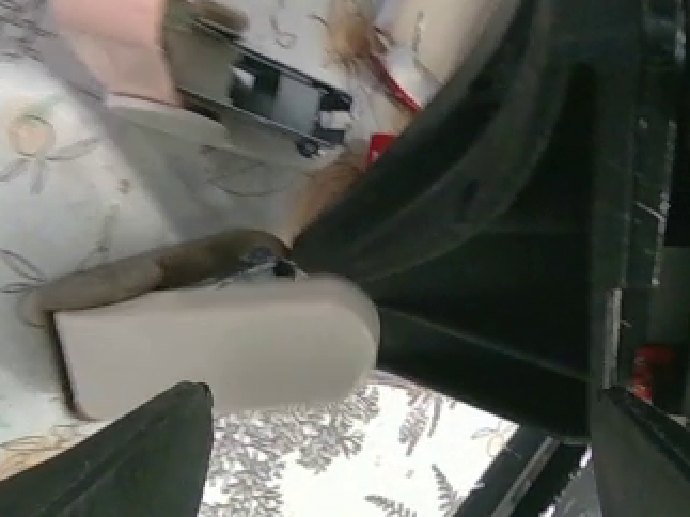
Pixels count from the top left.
At what distance from the camera does pixel (103, 208) appear? I need it in mm. Roughly is fine. Say it as you would aloud.
Answer:
One hundred ninety-three millimetres.
At what distance from the camera does pixel (195, 359) appear? I need it in mm. Roughly is fine. Say it as you would aloud.
Answer:
One hundred seventy-five millimetres.
At what distance from the camera does pixel (268, 347) appear? I need it in mm. Roughly is fine. Say it as you would aloud.
Answer:
One hundred seventy-one millimetres.
At what distance from the camera does pixel (146, 488) appear? I need it in mm. Roughly is fine. Say it as you would aloud.
Answer:
One hundred fourteen millimetres.
At what distance from the camera does pixel (137, 471) appear? I need it in mm. Roughly is fine. Say it as you would aloud.
Answer:
One hundred ten millimetres.
